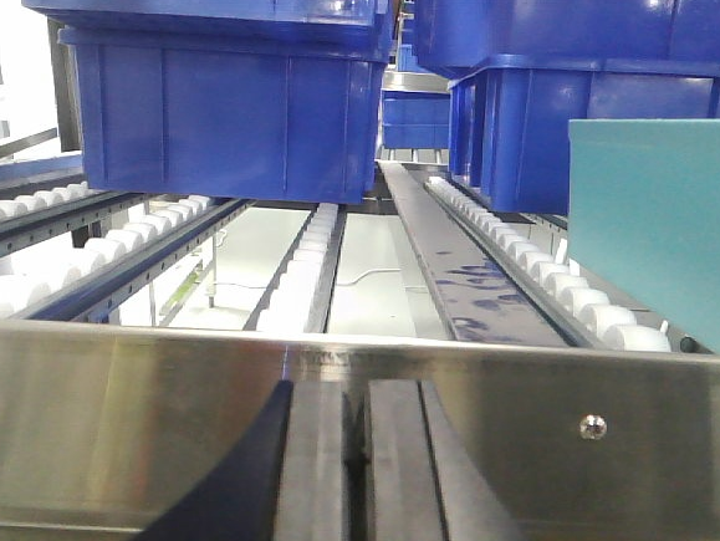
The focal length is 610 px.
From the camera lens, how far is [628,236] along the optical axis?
0.383 m

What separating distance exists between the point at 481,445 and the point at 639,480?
0.053 meters

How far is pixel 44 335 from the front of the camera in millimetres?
209

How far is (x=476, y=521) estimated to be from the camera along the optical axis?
77 mm

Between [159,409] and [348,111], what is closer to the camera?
[159,409]

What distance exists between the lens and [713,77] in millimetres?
650

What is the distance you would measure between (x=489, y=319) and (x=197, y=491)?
0.258 meters

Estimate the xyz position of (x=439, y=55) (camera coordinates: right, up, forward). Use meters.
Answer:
(0.109, 0.295, 0.840)

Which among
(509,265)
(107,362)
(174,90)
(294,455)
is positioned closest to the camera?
(294,455)

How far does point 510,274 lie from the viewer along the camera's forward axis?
0.434 m

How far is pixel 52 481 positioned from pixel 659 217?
1.026 ft

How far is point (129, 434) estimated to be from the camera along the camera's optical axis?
213 millimetres

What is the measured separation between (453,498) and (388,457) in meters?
0.012

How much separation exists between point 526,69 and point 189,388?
1.818 ft

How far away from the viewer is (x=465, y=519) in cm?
7.8

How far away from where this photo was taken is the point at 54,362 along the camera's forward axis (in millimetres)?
210

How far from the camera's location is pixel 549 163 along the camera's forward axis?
669mm

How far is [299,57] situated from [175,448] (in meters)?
0.515

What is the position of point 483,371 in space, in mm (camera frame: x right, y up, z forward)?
(42, -35, 216)

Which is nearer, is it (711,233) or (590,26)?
(711,233)

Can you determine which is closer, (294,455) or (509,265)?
(294,455)

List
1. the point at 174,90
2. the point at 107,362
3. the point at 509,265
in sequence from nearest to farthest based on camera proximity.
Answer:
the point at 107,362 < the point at 509,265 < the point at 174,90

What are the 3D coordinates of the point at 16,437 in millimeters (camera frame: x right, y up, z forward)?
(-117, -57, 212)
